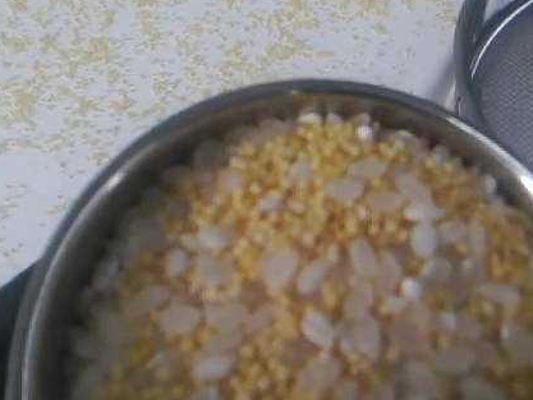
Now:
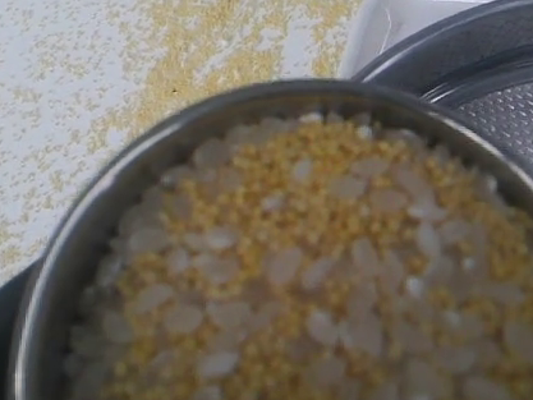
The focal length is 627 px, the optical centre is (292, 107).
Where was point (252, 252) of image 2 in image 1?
moved
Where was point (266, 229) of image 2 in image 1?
moved
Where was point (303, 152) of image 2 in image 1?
moved
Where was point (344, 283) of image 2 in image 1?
moved
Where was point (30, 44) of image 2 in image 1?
out of view
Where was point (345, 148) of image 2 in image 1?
moved
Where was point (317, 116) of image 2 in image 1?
moved
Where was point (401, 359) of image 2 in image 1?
on the gripper
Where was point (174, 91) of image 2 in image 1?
out of view
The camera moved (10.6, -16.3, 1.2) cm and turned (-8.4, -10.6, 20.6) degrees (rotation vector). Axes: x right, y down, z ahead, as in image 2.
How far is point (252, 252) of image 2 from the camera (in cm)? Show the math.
In image 1: it moved, so can't triangulate
Depth by eye ≈ 7.8 cm
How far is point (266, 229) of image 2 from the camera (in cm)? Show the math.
In image 1: it moved, so can't triangulate
Depth by eye ≈ 8.0 cm
